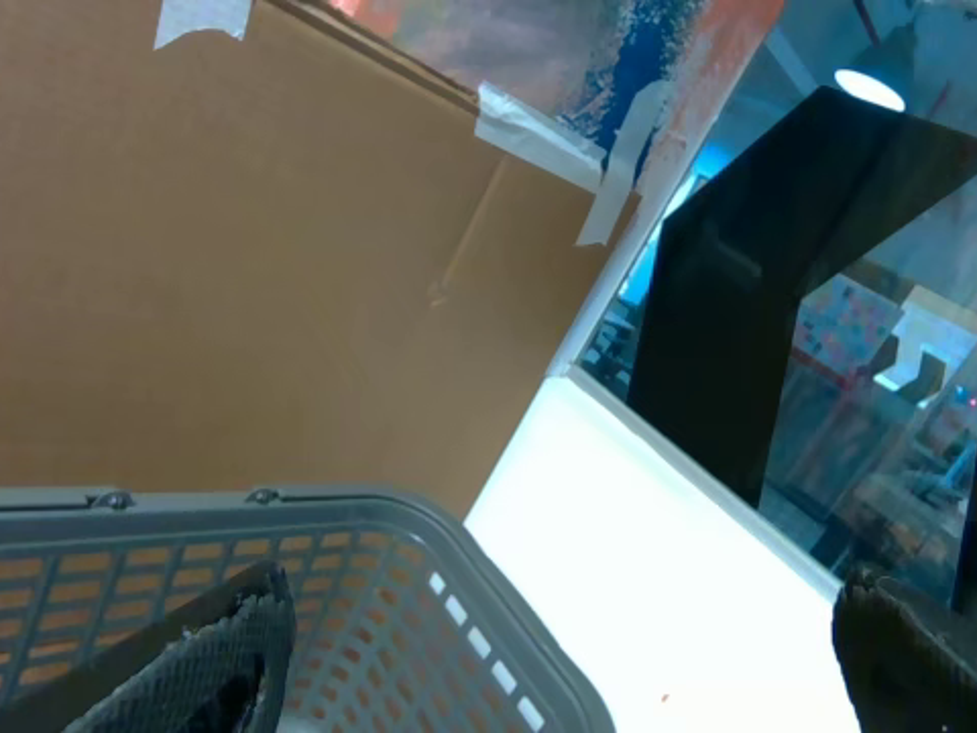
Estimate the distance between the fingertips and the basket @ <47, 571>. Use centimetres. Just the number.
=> 44.1
